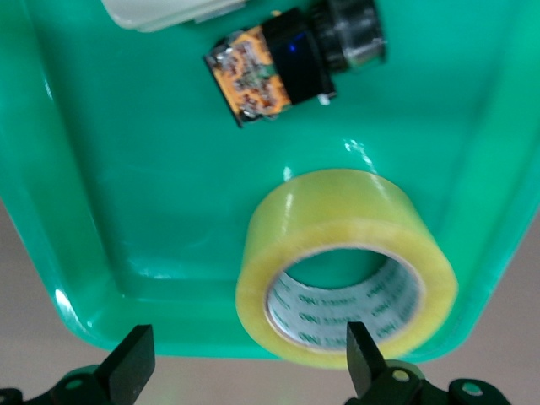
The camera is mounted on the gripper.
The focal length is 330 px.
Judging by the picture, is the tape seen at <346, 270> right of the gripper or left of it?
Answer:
right
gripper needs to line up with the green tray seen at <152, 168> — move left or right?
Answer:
left
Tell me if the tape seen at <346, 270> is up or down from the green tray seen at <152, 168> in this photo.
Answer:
down
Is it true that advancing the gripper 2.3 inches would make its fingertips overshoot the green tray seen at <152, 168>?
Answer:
Yes.
